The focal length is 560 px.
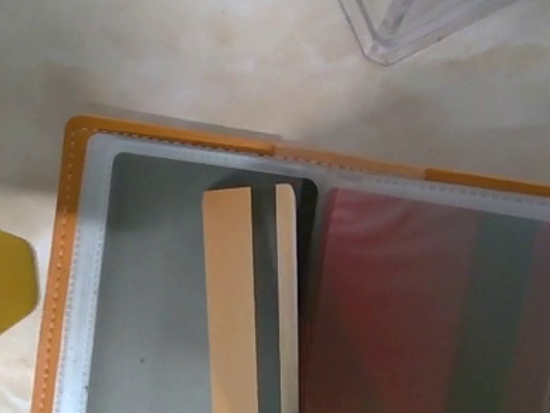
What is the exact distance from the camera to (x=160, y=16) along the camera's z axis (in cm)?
15.0

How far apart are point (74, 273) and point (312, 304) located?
0.069 meters

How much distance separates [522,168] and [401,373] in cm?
5.3

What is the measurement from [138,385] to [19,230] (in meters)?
0.061

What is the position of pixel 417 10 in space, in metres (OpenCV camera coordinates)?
(0.033, -0.045, 0.130)

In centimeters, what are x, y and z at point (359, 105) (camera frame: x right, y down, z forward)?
(2.0, -2.4, 13.5)

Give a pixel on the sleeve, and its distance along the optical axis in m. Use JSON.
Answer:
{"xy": [152, 332], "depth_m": 0.142}

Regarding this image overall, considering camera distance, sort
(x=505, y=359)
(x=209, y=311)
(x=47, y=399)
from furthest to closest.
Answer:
(x=47, y=399)
(x=209, y=311)
(x=505, y=359)

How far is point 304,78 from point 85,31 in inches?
2.54

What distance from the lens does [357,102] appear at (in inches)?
5.30

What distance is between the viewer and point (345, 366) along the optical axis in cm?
12.0

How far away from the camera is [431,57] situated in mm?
129

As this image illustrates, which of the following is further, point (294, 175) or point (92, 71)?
point (92, 71)

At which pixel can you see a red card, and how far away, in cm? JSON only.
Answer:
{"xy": [406, 303], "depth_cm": 11.7}

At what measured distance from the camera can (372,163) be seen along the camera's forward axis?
0.133 metres

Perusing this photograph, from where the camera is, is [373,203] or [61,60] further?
[61,60]

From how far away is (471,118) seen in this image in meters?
0.127

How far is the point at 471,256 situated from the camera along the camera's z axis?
0.113 m

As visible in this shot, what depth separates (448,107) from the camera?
0.421 feet

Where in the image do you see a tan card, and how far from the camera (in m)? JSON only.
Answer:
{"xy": [233, 303], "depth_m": 0.129}
